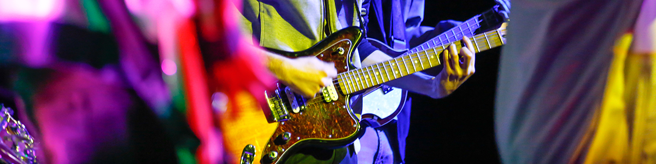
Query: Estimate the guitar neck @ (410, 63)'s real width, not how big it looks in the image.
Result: 6.0 cm
